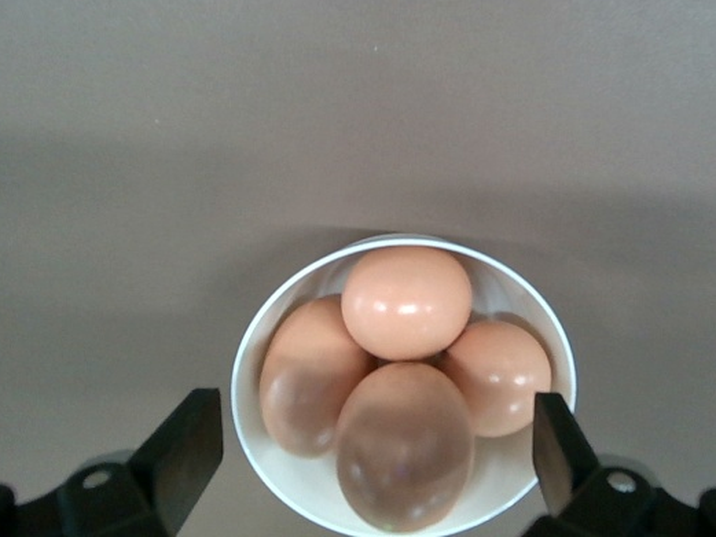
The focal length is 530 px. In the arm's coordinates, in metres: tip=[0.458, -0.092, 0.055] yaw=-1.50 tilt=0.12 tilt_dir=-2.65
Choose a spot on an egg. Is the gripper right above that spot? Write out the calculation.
Egg: at (406, 440)
Where the gripper would land: (381, 403)
Offset right in the picture ≈ 0.007 m
Offset up in the picture ≈ -0.006 m
Picture right, in the arm's axes = (cos(yaw), sin(yaw)) = (cos(-1.50), sin(-1.50)) = (0.071, -0.997)
Picture up, in the arm's axes = (-sin(yaw), cos(yaw)) = (0.997, 0.071)
Move = offset right · picture right + offset up · picture up = 0.007 · (0.071, -0.997) + (-0.006) · (0.997, 0.071) = (-0.005, -0.007) m
Target = tip + move = (0.458, -0.092) + (-0.005, -0.007) = (0.453, -0.099) m
Length of the move = √((-0.005)² + (-0.007)²) = 0.009 m
Lined up (within 0.02 m)? 0.009 < 0.02, so yes
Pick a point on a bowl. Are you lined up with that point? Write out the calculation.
Bowl: at (305, 485)
Where the gripper would land: (381, 403)
Offset right in the picture ≈ -0.029 m
Offset up in the picture ≈ -0.048 m
Picture right, in the arm's axes = (cos(yaw), sin(yaw)) = (cos(-1.50), sin(-1.50)) = (0.071, -0.997)
Picture up, in the arm's axes = (-sin(yaw), cos(yaw)) = (0.997, 0.071)
Move = offset right · picture right + offset up · picture up = -0.029 · (0.071, -0.997) + (-0.048) · (0.997, 0.071) = (-0.050, 0.026) m
Target = tip + move = (0.458, -0.092) + (-0.050, 0.026) = (0.408, -0.066) m
Length of the move = √((-0.050)² + 0.026²) = 0.056 m
Lined up (within 0.02 m)? 0.056 ≥ 0.02, so no
